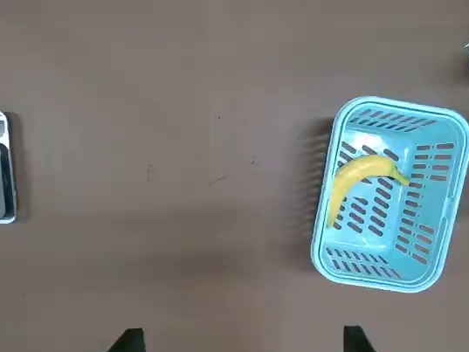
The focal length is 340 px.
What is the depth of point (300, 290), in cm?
66.3
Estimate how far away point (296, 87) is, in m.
0.612
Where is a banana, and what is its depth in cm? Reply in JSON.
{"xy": [348, 175], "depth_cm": 59.9}
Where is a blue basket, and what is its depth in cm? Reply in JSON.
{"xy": [389, 275], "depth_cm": 54.6}
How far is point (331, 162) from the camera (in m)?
0.483
